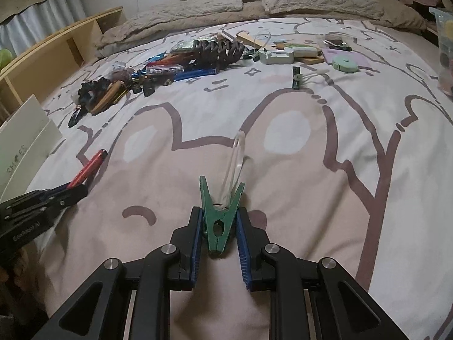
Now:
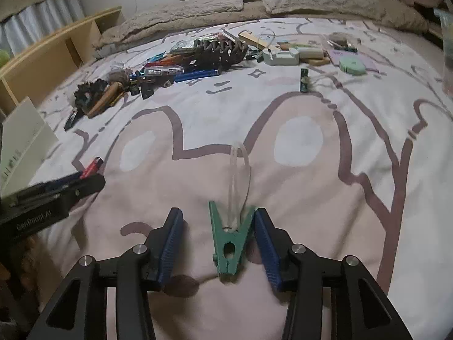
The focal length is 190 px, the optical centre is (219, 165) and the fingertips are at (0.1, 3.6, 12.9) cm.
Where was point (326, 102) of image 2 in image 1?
[316, 98]
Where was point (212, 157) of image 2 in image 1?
[207, 148]
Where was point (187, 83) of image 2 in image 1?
[186, 81]
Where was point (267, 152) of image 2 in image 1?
[258, 142]
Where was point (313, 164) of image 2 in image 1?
[300, 153]
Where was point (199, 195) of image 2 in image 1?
[195, 180]
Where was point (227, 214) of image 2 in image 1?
[219, 193]
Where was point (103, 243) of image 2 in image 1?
[107, 226]
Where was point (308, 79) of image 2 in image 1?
[300, 76]
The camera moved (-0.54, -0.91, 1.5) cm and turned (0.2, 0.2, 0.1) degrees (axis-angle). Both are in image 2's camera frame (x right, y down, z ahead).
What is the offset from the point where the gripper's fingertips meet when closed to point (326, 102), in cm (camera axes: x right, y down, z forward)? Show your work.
Match in image 1: (316, 98)
Lens distortion: too large to triangulate
Depth: about 18.0 cm
Right of the camera: about 12.0 cm
Down from the camera: about -7.1 cm
Offset = (right, down, depth) - fingertips = (12.0, -7.1, 18.0) - (0.1, 3.6, 12.9) = (11.9, -10.7, 5.1) cm
Would closing now pinch that exact spot? no
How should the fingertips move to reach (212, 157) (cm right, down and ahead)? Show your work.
Match in image 1: (207, 148)
Lens distortion: small
With the camera's turn undone = (207, 148) rotated by (-0.2, -0.2, -0.1) degrees = (206, 149)
Disparity in y = 149 - 157 = -8 px, too small to triangulate
Depth: about 16.0 cm
Right of the camera = (x - centre x) * depth / focal length = (212 - 219) * 16.0 / 190 = -0.6 cm
Down from the camera = (y - centre y) * depth / focal length = (157 - 165) * 16.0 / 190 = -0.7 cm
Offset = (right, down, depth) - fingertips = (-0.6, -0.7, 16.0) - (0.1, 3.6, 12.9) = (-0.7, -4.3, 3.1) cm
Would closing now pinch that exact spot? no
